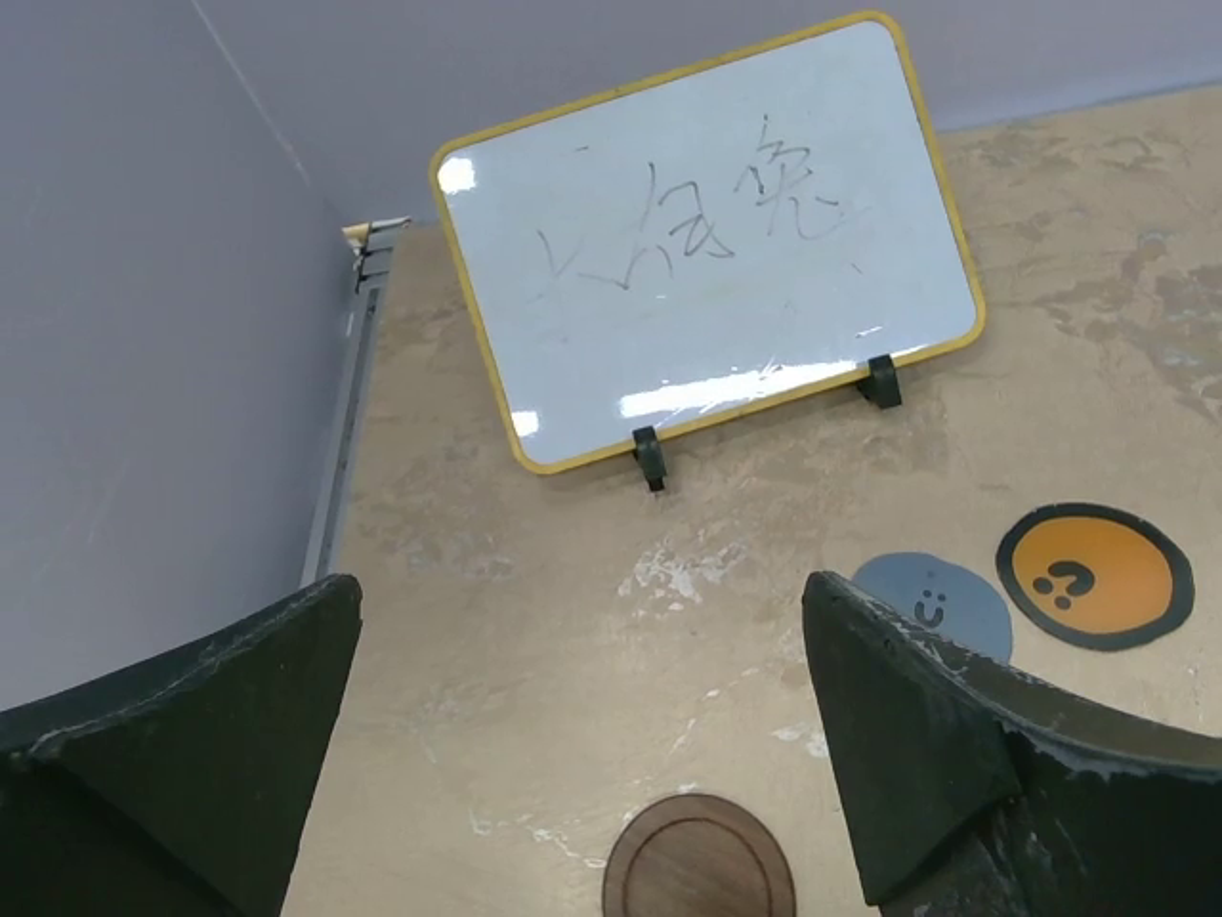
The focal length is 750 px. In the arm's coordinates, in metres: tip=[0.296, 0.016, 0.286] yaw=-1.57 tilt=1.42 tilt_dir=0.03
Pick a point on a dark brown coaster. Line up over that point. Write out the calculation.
Dark brown coaster: pixel (701, 858)
Where the gripper would land: (706, 806)
Offset right in the image ~ -0.004 m
Offset up in the image ~ -0.023 m
Image right, in the arm's axes = (cos(yaw), sin(yaw)) = (cos(-1.57), sin(-1.57)) = (0.001, -1.000)
Image up, in the arm's axes = (-sin(yaw), cos(yaw)) = (1.000, 0.001)
Move = offset right * image right + offset up * image up = -0.004 * (0.001, -1.000) + (-0.023) * (1.000, 0.001) = (-0.023, 0.004) m
Target = tip + move = (0.296, 0.016) + (-0.023, 0.004) = (0.273, 0.020) m
Distance to move = sqrt((-0.023)**2 + 0.004**2) = 0.023 m
Lined up to begin with (within 0.02 m)? 0.023 >= 0.02, so no
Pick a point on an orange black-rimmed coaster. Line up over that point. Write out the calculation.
Orange black-rimmed coaster: pixel (1095, 577)
Where the gripper would land: (706, 806)
Offset right in the image ~ 0.212 m
Offset up in the image ~ 0.103 m
Image right, in the arm's axes = (cos(yaw), sin(yaw)) = (cos(-1.57), sin(-1.57)) = (0.001, -1.000)
Image up, in the arm's axes = (-sin(yaw), cos(yaw)) = (1.000, 0.001)
Move = offset right * image right + offset up * image up = 0.212 * (0.001, -1.000) + 0.103 * (1.000, 0.001) = (0.103, -0.212) m
Target = tip + move = (0.296, 0.016) + (0.103, -0.212) = (0.399, -0.196) m
Distance to move = sqrt(0.103**2 + (-0.212)**2) = 0.236 m
Lined up to begin with (within 0.02 m)? 0.236 >= 0.02, so no
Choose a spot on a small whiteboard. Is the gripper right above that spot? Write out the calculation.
Small whiteboard: pixel (705, 239)
Where the gripper would land: (706, 806)
Offset right in the image ~ 0.028 m
Offset up in the image ~ 0.302 m
Image right, in the arm's axes = (cos(yaw), sin(yaw)) = (cos(-1.57), sin(-1.57)) = (0.001, -1.000)
Image up, in the arm's axes = (-sin(yaw), cos(yaw)) = (1.000, 0.001)
Move = offset right * image right + offset up * image up = 0.028 * (0.001, -1.000) + 0.302 * (1.000, 0.001) = (0.302, -0.028) m
Target = tip + move = (0.296, 0.016) + (0.302, -0.028) = (0.598, -0.012) m
Distance to move = sqrt(0.302**2 + (-0.028)**2) = 0.303 m
Lined up (within 0.02 m)? 0.303 >= 0.02, so no
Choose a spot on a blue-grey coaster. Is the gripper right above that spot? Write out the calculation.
Blue-grey coaster: pixel (934, 608)
Where the gripper would land: (706, 806)
Offset right in the image ~ 0.128 m
Offset up in the image ~ 0.093 m
Image right, in the arm's axes = (cos(yaw), sin(yaw)) = (cos(-1.57), sin(-1.57)) = (0.001, -1.000)
Image up, in the arm's axes = (-sin(yaw), cos(yaw)) = (1.000, 0.001)
Move = offset right * image right + offset up * image up = 0.128 * (0.001, -1.000) + 0.093 * (1.000, 0.001) = (0.093, -0.128) m
Target = tip + move = (0.296, 0.016) + (0.093, -0.128) = (0.389, -0.112) m
Distance to move = sqrt(0.093**2 + (-0.128)**2) = 0.158 m
Lined up (within 0.02 m)? 0.158 >= 0.02, so no
